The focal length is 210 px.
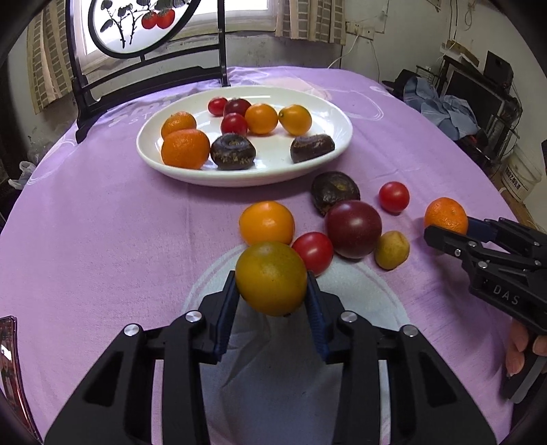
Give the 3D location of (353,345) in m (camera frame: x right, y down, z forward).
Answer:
(0.029, 0.042, 0.061)

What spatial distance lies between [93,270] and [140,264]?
5.2 cm

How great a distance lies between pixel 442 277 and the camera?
134 millimetres

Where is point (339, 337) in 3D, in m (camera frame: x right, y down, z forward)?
(0.027, 0.043, 0.070)

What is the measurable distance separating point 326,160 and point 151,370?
0.180m

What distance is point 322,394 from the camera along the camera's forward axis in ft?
0.296

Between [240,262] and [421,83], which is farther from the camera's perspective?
[421,83]

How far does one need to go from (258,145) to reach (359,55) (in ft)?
3.865

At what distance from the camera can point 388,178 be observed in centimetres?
20.7

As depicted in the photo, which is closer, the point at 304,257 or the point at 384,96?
the point at 304,257

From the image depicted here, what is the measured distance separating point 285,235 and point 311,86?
373 mm

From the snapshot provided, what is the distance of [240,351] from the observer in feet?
0.353

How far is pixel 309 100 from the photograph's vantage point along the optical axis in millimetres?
275

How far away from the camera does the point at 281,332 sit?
0.380 ft

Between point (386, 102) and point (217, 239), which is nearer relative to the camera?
point (217, 239)

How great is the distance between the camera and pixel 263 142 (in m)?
0.227

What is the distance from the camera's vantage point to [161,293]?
0.414 feet

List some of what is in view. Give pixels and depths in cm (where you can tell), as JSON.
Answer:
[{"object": "red tomato", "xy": [394, 196], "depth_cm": 16.4}, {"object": "white oval plate", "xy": [337, 135]}, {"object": "dark wrinkled fruit", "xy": [334, 192], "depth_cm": 16.1}]
